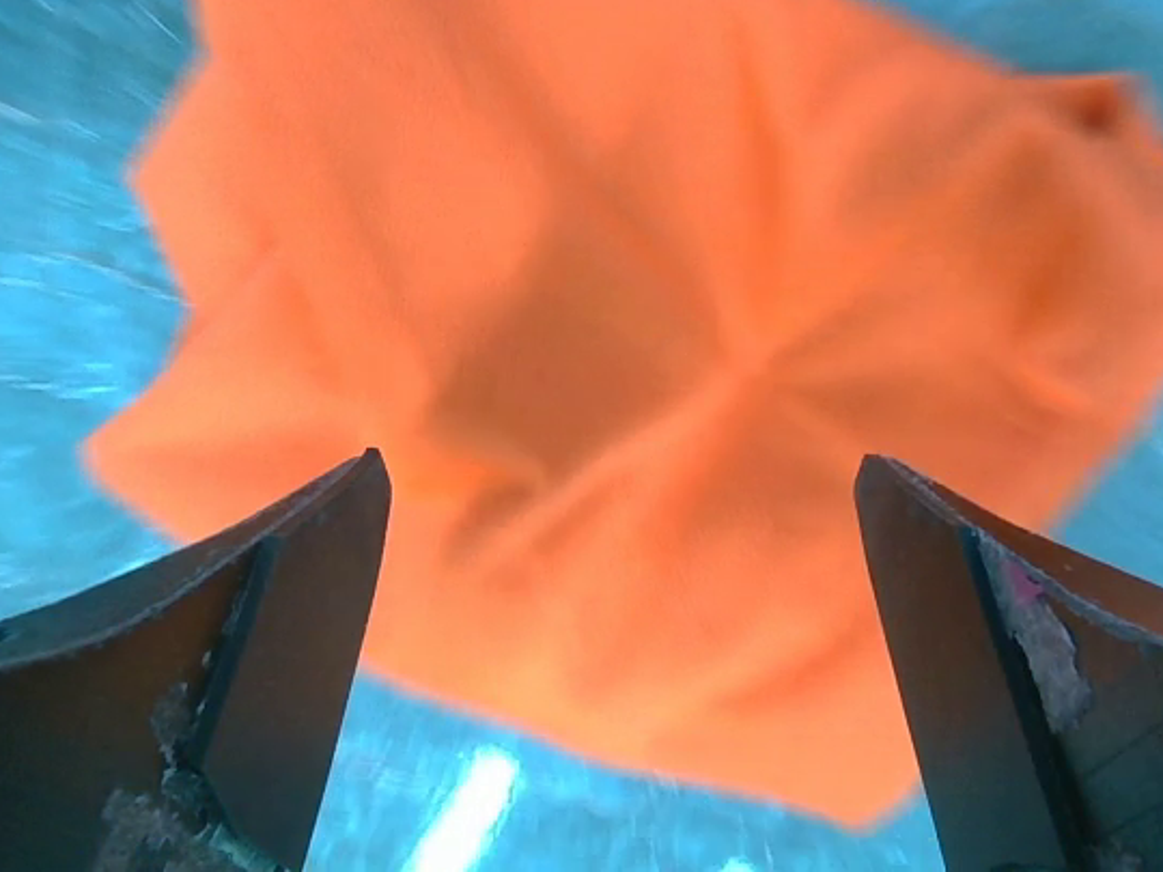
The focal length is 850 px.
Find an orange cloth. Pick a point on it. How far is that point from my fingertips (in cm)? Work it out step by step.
Where the fingertips would meet: at (620, 475), depth ~ 14.9 cm
Orange cloth: at (545, 199), depth ~ 19.9 cm
Ahead = object depth - fingertip depth = 19.9 - 14.9 = 5.0 cm
Right of the fingertips ~ -1.8 cm
Down from the fingertips ~ -5.8 cm
Distance = sqrt(ahead**2 + right**2 + down**2) = sqrt(5.0**2 + (-1.8)**2 + (-5.8)**2) = 7.9 cm
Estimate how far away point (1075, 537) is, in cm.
22.1
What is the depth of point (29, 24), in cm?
19.2
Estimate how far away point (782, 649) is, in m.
0.217
